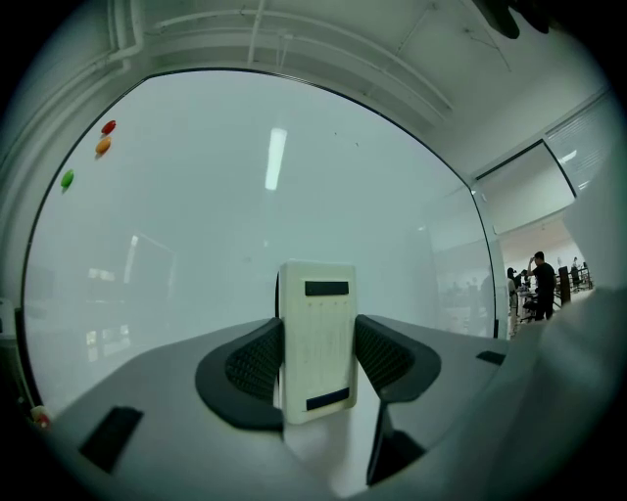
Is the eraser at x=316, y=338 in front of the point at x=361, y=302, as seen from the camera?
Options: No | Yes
Yes
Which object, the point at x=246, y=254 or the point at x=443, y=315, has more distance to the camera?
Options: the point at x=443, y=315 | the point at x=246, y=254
the point at x=443, y=315
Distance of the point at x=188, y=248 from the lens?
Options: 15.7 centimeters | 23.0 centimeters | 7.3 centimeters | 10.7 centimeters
10.7 centimeters
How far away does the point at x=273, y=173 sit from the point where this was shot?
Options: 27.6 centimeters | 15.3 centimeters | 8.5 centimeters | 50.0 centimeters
15.3 centimeters
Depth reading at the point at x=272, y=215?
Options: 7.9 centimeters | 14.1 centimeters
14.1 centimeters
